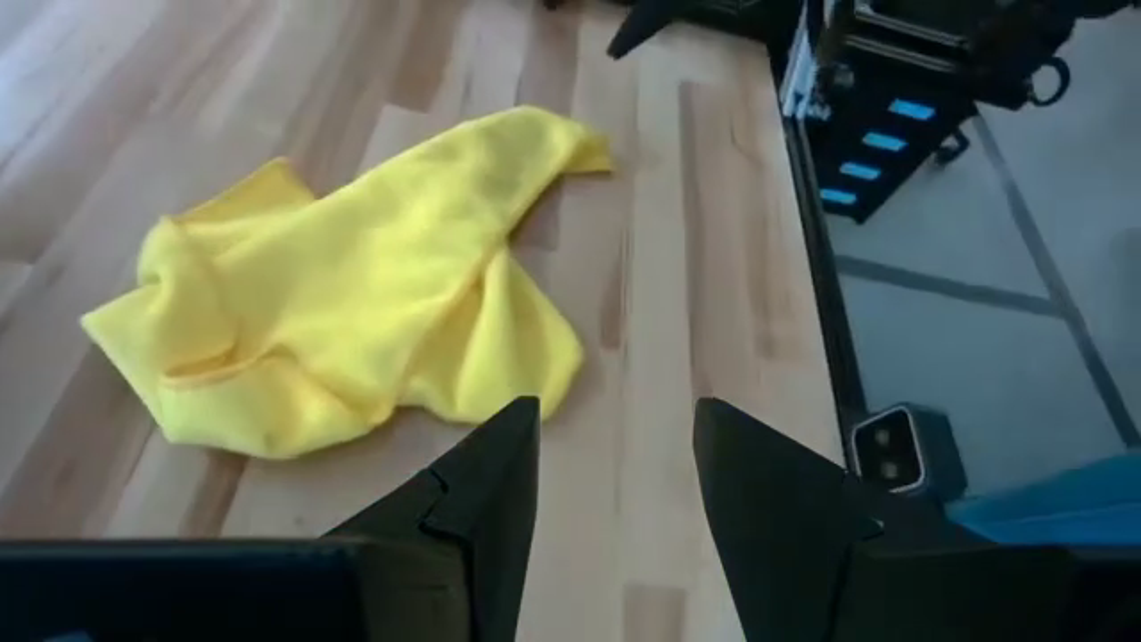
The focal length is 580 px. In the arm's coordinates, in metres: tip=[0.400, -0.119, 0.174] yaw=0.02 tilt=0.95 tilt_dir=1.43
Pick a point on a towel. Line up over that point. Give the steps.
Towel: at (357, 305)
Going straight down, the gripper lands at: (510, 588)
Offset right in the picture ~ -0.089 m
Offset up in the picture ~ 0.128 m
Picture right, in the arm's axes = (cos(yaw), sin(yaw)) = (cos(0.02), sin(0.02)) = (1.000, 0.020)
Picture up, in the arm's axes = (-sin(yaw), cos(yaw)) = (-0.020, 1.000)
Move = offset right * picture right + offset up * picture up = -0.089 * (1.000, 0.020) + 0.128 * (-0.020, 1.000) = (-0.092, 0.126) m
New position = tip + move = (0.400, -0.119) + (-0.092, 0.126) = (0.308, 0.007) m
Length of the move = sqrt((-0.092)**2 + 0.126**2) = 0.156 m
Already lined up (within 0.02 m)? 0.156 >= 0.02, so no
